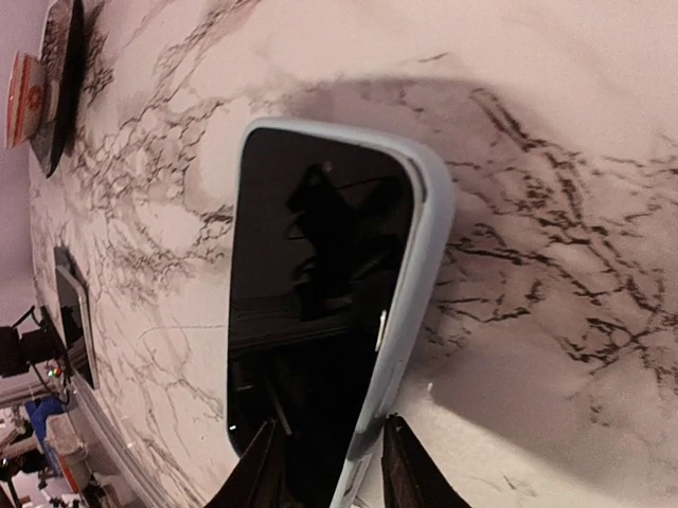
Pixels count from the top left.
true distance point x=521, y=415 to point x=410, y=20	0.117 meters
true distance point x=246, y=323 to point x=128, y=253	0.148 meters
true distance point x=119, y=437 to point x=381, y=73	0.468 meters
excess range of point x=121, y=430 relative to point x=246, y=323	0.212 meters
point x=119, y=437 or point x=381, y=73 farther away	point x=119, y=437
